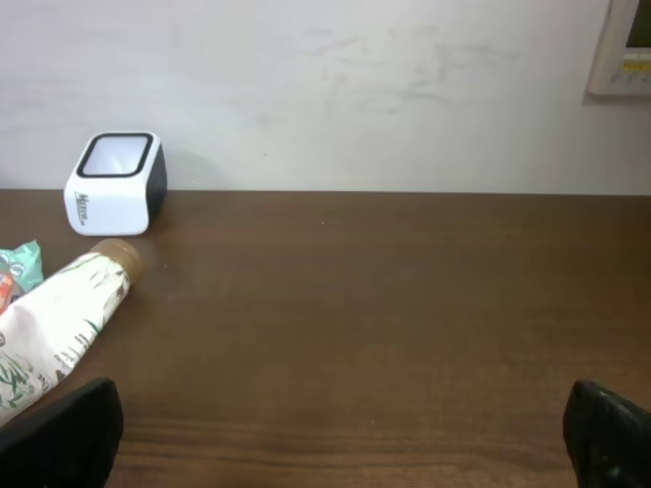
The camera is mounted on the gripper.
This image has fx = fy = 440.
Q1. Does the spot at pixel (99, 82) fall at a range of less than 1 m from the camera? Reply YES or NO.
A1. YES

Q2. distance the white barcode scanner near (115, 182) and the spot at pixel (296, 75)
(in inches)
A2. 10.1

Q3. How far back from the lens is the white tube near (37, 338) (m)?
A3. 0.296

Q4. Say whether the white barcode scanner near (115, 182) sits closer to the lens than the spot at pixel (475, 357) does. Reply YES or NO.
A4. NO

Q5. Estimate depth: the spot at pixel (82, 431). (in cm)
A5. 8.3

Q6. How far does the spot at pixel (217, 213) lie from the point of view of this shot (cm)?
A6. 57.4

